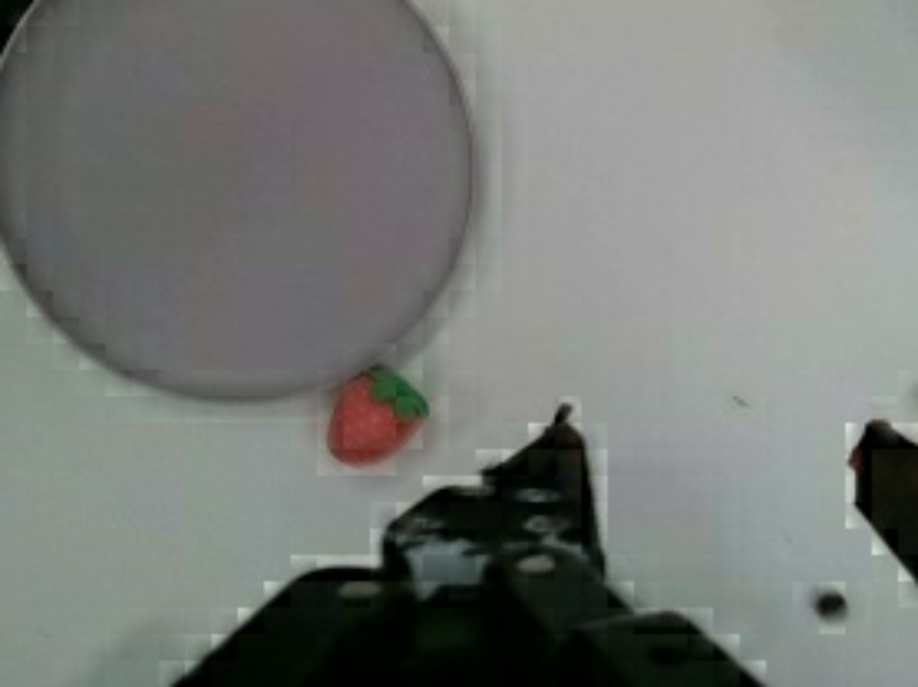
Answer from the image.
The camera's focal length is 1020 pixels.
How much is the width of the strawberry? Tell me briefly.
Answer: Maybe 5.3 cm.
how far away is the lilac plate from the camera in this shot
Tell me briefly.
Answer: I'd estimate 50.3 cm.
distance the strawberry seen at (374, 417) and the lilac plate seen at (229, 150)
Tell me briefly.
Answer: That's roughly 15.1 cm.
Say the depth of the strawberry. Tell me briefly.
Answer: The camera is 51.7 cm from the strawberry.
